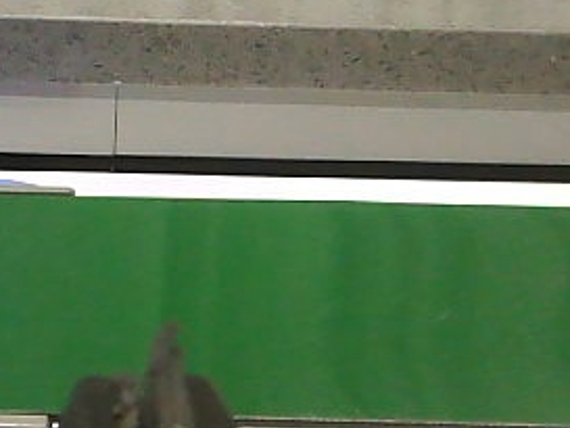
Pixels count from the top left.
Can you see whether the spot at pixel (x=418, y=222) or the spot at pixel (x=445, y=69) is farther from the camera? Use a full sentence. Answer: Of the pair the spot at pixel (x=418, y=222) and the spot at pixel (x=445, y=69), the one farther out is the spot at pixel (x=445, y=69).
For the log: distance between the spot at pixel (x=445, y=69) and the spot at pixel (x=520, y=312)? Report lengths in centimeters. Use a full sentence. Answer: A straight line from the spot at pixel (x=445, y=69) to the spot at pixel (x=520, y=312) would be 26.5 cm long.
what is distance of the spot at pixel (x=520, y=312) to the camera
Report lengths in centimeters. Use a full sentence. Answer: In camera coordinates, the spot at pixel (x=520, y=312) has a depth of 38.0 cm.
